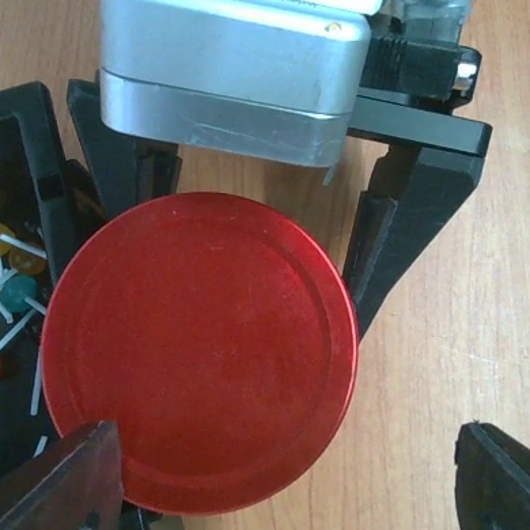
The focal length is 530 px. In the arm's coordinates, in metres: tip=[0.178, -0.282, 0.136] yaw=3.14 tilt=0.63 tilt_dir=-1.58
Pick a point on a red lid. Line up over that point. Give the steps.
Red lid: pixel (200, 324)
Spot straight below the gripper: (291, 450)
Error right in the image ~ -0.019 m
Error up in the image ~ 0.025 m
Image right, in the arm's axes = (cos(yaw), sin(yaw)) = (cos(3.14), sin(3.14)) = (-1.000, 0.002)
Image up, in the arm's axes = (-sin(yaw), cos(yaw)) = (-0.002, -1.000)
Move = error right * image right + error up * image up = -0.019 * (-1.000, 0.002) + 0.025 * (-0.002, -1.000) = (0.019, -0.025) m
Target = tip + move = (0.178, -0.282) + (0.019, -0.025) = (0.197, -0.307) m
Distance to move = sqrt(0.019**2 + (-0.025)**2) = 0.031 m
Already lined up (within 0.02 m)? 0.031 >= 0.02, so no
